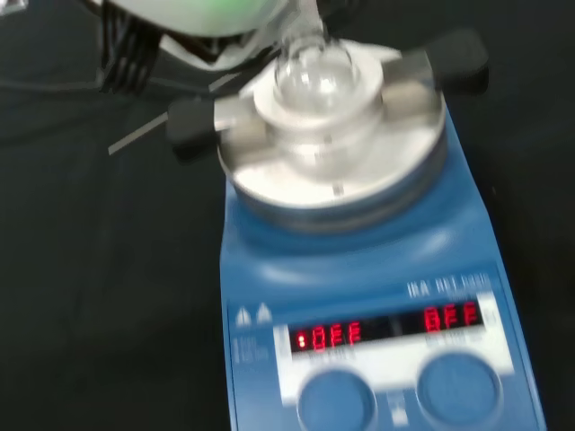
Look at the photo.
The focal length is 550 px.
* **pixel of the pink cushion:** not in frame
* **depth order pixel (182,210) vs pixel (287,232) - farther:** pixel (182,210)
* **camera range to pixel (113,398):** 0.362 m
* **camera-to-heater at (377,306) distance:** 0.304 m
